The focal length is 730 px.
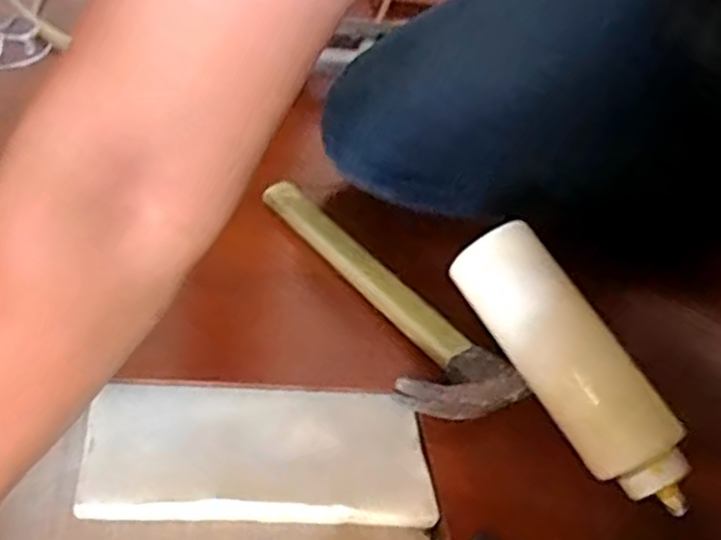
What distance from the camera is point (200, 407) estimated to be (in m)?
0.499

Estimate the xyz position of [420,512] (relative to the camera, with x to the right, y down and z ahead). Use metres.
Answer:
(0.037, 0.157, 0.469)

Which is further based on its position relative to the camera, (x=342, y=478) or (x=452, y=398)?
(x=452, y=398)

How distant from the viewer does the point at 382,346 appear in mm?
622

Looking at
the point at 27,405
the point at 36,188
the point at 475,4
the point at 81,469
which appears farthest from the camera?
the point at 475,4

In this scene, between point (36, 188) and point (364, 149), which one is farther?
point (364, 149)

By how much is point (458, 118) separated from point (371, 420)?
0.259m

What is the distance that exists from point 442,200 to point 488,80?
0.326ft

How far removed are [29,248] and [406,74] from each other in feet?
1.235

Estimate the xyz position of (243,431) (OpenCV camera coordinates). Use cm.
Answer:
(-8.2, 11.4, 49.3)

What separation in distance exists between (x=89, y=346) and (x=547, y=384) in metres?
0.310

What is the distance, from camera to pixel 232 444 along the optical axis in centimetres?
48.1

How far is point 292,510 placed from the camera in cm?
44.9

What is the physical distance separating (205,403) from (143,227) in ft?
0.768

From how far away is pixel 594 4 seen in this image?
2.012 feet

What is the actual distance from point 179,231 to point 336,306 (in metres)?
0.328

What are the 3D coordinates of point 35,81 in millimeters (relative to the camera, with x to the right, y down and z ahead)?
(-378, -219, 814)

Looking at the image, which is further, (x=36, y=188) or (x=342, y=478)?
(x=342, y=478)

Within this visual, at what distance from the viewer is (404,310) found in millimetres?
586

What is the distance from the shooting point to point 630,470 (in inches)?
19.06

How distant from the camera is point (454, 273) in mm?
539

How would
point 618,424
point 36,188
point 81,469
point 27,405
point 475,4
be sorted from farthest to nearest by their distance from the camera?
1. point 475,4
2. point 618,424
3. point 81,469
4. point 27,405
5. point 36,188

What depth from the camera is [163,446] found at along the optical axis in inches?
18.26
